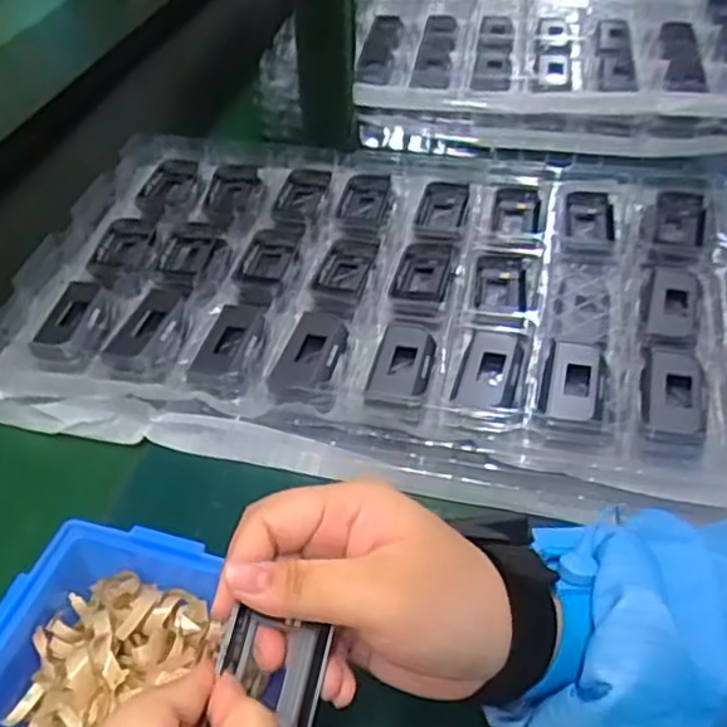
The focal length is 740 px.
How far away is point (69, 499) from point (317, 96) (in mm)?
465

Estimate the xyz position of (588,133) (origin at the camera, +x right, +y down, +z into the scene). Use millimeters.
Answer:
(204, -201, 737)

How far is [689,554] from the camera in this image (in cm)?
32.1

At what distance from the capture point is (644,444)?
1.413 ft

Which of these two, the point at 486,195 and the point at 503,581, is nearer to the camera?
the point at 503,581

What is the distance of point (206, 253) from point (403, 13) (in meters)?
0.447

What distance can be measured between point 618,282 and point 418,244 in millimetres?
146

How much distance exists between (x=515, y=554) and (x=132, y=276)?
0.377 meters

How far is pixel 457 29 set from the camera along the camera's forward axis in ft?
2.755

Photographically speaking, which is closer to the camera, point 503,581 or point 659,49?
point 503,581

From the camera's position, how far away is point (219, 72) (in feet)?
3.933

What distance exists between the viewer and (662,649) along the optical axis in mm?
268

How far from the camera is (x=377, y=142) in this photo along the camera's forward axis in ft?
2.545

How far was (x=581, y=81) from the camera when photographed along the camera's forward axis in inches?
29.07

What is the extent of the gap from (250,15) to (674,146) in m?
0.627

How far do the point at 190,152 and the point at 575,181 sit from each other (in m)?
0.333

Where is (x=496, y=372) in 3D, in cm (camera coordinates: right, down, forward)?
(8.4, 1.0, 48.1)

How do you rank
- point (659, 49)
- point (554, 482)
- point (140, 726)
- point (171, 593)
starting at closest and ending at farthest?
point (140, 726)
point (171, 593)
point (554, 482)
point (659, 49)

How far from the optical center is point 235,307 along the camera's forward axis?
538 millimetres

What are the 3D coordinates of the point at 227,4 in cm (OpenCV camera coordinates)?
(-18.4, -46.2, 107.4)

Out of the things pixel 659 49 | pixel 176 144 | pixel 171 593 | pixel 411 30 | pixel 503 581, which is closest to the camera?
pixel 503 581

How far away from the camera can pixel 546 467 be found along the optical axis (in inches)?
17.19
